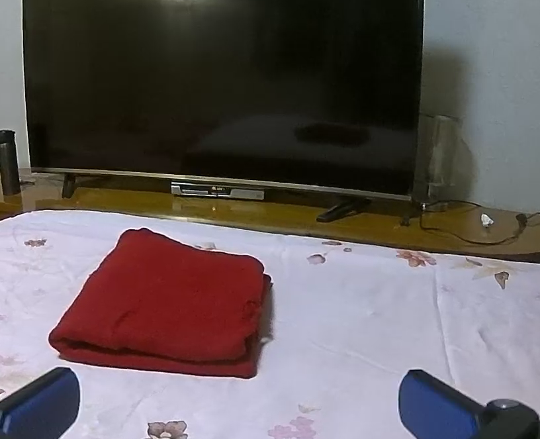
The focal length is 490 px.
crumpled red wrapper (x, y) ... no crumpled red wrapper visible
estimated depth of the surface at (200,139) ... 4.2 ft
